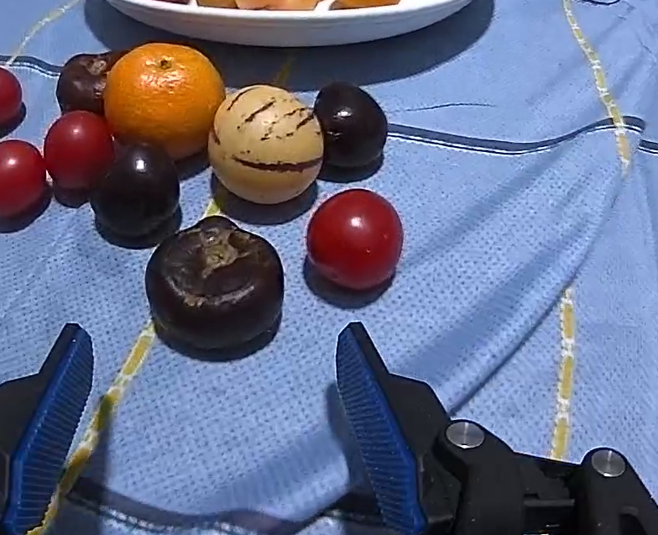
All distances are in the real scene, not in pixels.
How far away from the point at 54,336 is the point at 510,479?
14.1 cm

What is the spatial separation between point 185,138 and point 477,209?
0.353 ft

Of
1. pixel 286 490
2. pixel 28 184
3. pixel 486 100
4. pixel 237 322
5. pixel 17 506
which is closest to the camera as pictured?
pixel 17 506

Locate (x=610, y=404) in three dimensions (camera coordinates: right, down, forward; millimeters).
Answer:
(93, 46, 146)

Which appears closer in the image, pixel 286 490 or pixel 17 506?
pixel 17 506

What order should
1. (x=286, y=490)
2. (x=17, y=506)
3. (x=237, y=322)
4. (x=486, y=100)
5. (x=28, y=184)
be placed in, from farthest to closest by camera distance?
(x=486, y=100) → (x=28, y=184) → (x=237, y=322) → (x=286, y=490) → (x=17, y=506)

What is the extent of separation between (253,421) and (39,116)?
0.173m

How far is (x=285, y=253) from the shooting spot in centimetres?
17.4

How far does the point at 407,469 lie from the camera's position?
0.257ft

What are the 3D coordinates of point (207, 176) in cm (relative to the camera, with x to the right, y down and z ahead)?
(-4.6, -3.4, 19.0)

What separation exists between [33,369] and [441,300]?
0.432ft

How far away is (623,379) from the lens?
0.150 metres

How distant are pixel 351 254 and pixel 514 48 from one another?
174 mm

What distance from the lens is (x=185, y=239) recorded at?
0.490 ft

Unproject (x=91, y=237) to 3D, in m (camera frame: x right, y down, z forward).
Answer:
(-0.085, -0.010, 0.172)

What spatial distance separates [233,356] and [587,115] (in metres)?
0.176

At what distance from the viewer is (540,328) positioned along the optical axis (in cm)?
16.1

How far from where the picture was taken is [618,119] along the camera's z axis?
18.8 cm

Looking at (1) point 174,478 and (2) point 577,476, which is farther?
(1) point 174,478

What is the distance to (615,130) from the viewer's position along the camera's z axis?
0.185 m

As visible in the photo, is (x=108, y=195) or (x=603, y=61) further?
(x=603, y=61)

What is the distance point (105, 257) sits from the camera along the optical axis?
0.167m

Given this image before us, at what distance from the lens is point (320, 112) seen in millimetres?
178
